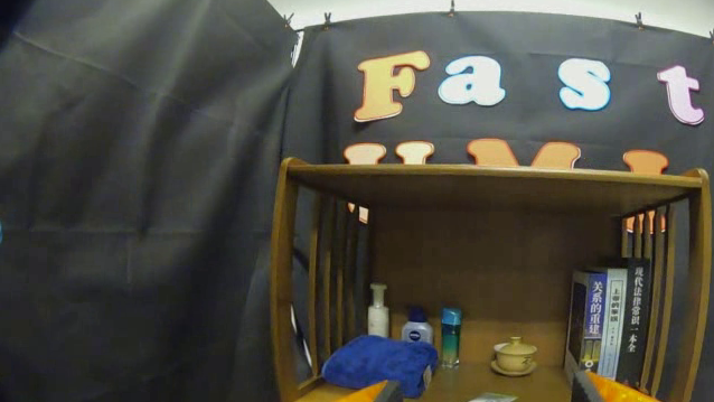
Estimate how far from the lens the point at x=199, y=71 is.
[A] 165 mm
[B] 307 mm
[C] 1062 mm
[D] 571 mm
C
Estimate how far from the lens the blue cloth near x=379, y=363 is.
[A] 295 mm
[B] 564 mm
B
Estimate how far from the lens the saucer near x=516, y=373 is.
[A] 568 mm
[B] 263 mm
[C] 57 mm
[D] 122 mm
A
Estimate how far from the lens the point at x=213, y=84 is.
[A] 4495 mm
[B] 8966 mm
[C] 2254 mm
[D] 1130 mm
D
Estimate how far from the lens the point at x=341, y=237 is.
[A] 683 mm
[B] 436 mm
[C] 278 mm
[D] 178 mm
A
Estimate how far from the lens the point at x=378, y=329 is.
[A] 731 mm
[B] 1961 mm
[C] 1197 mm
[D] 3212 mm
A
